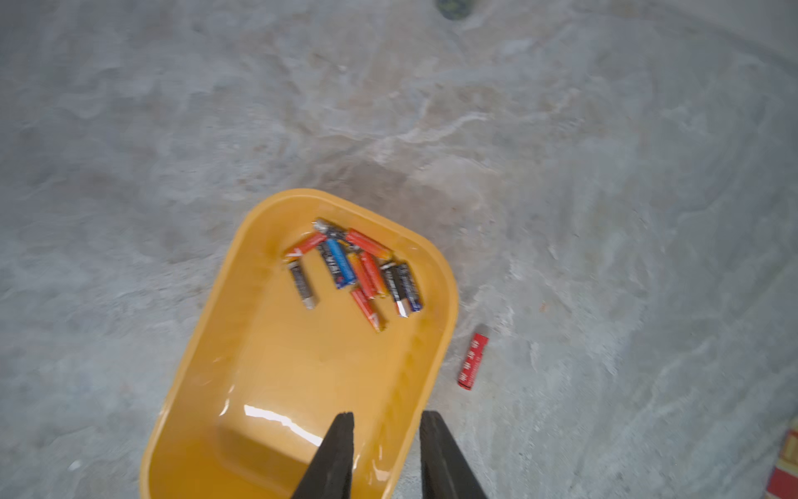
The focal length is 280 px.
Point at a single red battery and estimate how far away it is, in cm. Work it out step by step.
Location: (473, 361)
Endpoints: (463, 388), (481, 333)
Apparent span = √((481 − 463)² + (388 − 333)²) = 58 px
True span ≈ 5.0 cm
Distance = focal length × true span ÷ apparent span = 280 × 5.0 ÷ 58 = 24.1 cm
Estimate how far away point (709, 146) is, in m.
0.282
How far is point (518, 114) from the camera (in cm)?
27.7
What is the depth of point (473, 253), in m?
0.271
